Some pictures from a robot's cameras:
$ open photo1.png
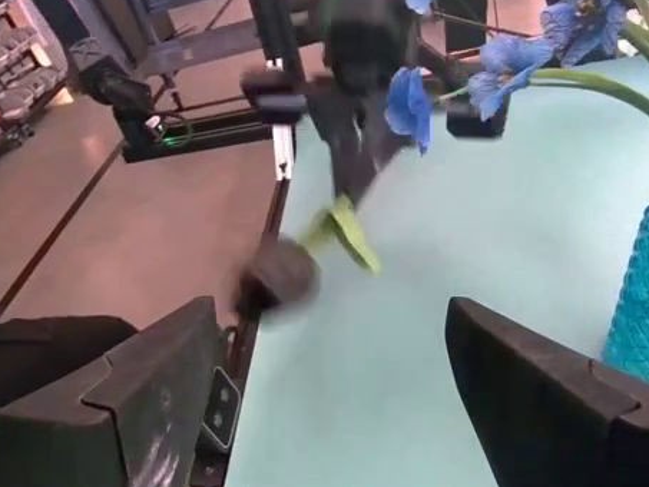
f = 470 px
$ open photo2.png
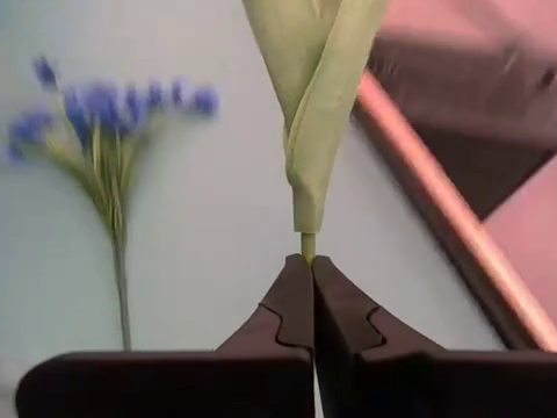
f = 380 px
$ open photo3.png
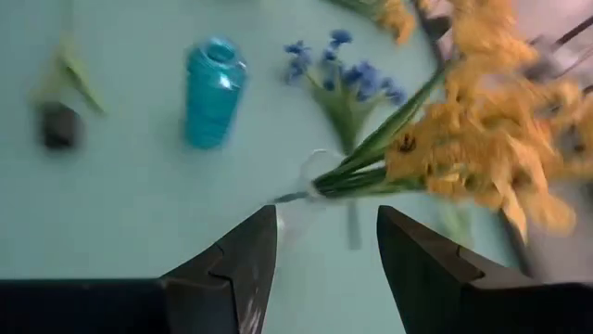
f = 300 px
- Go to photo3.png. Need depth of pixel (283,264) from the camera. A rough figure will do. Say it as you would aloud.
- three hundred thirty-five millimetres
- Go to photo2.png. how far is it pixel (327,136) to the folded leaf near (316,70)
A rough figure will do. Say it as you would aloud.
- eighteen millimetres
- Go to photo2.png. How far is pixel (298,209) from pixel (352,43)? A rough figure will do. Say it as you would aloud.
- forty-eight millimetres
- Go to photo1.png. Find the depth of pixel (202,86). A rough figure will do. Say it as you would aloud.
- two thousand nine hundred ninety-three millimetres
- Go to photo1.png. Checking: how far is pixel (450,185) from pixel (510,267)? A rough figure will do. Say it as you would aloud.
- one hundred twenty-five millimetres
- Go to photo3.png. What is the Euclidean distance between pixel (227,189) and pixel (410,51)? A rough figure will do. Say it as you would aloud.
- four hundred sixty millimetres
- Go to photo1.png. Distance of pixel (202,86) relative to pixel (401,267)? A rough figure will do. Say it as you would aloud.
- two thousand nine hundred twenty-four millimetres
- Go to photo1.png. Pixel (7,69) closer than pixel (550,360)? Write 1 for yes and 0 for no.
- 0
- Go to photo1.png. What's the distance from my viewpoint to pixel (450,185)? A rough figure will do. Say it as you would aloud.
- four hundred eighty-one millimetres
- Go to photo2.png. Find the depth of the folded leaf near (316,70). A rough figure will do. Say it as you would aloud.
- one hundred two millimetres
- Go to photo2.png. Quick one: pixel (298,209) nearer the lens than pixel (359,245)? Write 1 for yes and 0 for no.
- 1
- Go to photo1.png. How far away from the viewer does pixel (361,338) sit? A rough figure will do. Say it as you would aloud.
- three hundred sixty-three millimetres
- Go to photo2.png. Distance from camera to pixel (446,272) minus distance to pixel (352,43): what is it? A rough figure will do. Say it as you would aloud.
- two hundred four millimetres
